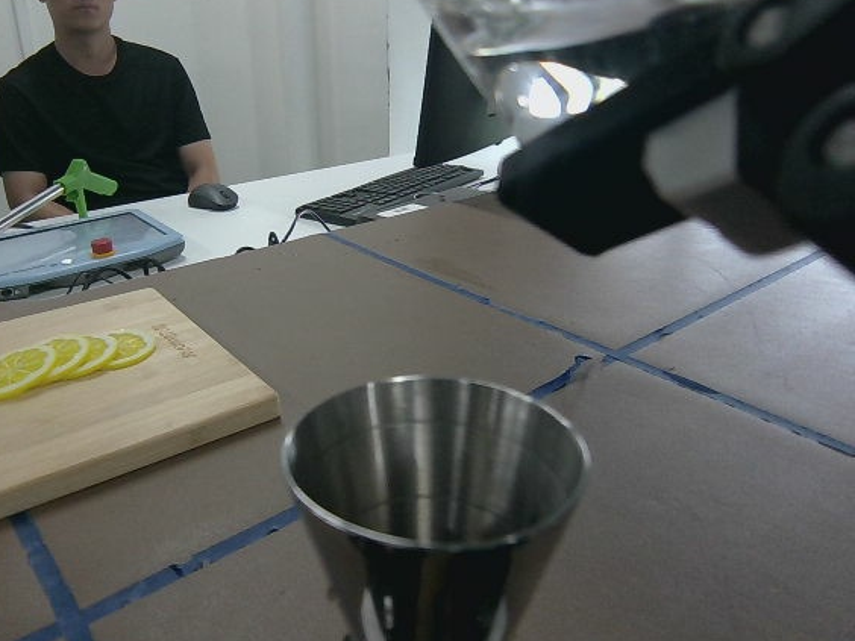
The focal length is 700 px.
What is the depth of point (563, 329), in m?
0.569
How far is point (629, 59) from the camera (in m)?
0.094
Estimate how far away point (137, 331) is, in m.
0.533
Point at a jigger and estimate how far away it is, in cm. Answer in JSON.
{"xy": [435, 488], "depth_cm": 14.4}
